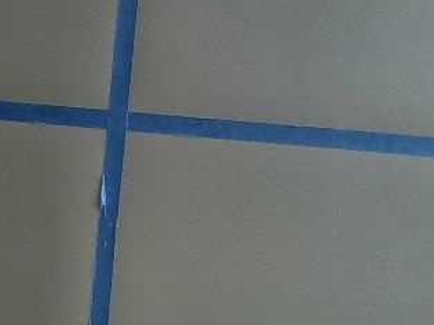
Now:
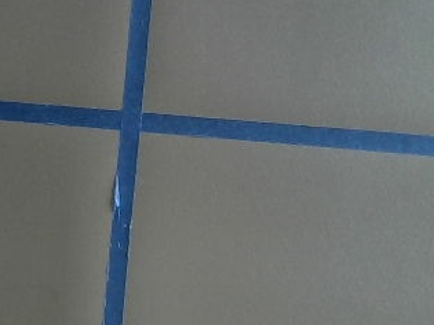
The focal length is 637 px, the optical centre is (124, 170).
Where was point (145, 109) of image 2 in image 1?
[131, 108]
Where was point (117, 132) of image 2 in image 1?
[104, 132]
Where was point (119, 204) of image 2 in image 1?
[105, 203]
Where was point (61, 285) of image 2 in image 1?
[47, 284]
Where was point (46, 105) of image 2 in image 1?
[32, 104]
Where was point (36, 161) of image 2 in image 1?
[22, 160]
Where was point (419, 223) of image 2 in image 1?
[402, 222]
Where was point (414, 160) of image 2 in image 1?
[396, 159]
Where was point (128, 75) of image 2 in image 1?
[115, 74]
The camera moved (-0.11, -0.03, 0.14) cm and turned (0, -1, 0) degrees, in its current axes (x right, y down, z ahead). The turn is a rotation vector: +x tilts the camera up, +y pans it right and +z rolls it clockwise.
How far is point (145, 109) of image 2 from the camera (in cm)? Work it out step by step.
Same point in image 1: (131, 108)
Lens distortion: small
With the camera's turn undone = (131, 108) rotated by (0, 1, 0) degrees = (142, 108)
Shift in x = 142 - 145 = -3 px, too small to triangulate
Depth ≈ 32.6 cm
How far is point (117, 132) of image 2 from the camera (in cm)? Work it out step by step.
Same point in image 1: (104, 132)
Lens distortion: small
With the camera's turn undone = (104, 132) rotated by (0, 1, 0) degrees = (115, 132)
Shift in x = 115 - 117 = -2 px, too small to triangulate
Depth ≈ 32.7 cm
